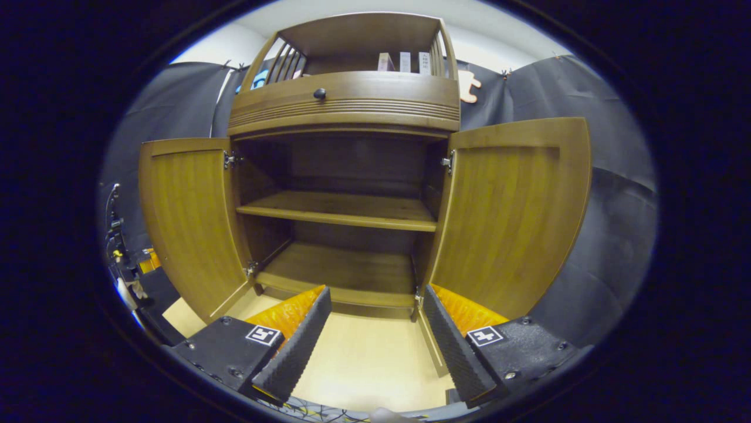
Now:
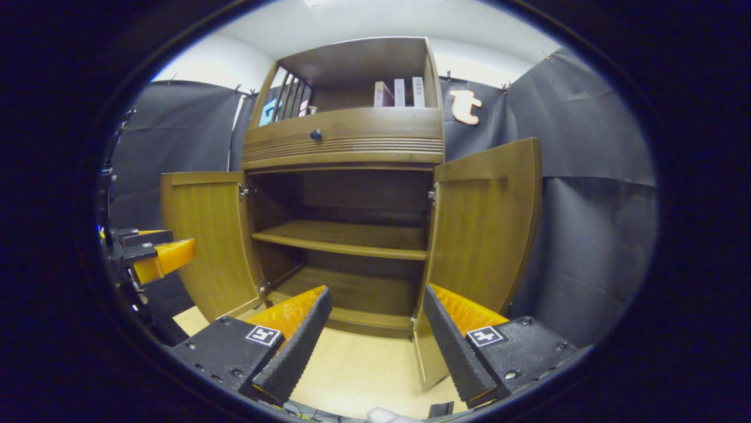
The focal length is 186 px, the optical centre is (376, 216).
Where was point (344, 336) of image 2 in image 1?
[342, 318]
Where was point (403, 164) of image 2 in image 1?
[416, 128]
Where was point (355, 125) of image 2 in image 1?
[363, 86]
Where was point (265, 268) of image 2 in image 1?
[252, 246]
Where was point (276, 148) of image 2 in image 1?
[270, 110]
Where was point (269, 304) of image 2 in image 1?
[258, 288]
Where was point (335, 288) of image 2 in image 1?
[329, 266]
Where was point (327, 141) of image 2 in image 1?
[332, 101]
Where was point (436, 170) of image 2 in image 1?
[453, 137]
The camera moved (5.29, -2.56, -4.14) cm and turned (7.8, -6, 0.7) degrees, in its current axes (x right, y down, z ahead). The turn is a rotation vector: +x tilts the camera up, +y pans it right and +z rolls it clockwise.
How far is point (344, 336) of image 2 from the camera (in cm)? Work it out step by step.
Same point in image 1: (342, 318)
Lens distortion: too large to triangulate
Depth by eye ≈ 49.5 cm
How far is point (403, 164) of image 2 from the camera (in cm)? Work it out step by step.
Same point in image 1: (416, 128)
Lens distortion: too large to triangulate
Depth by eye ≈ 36.9 cm
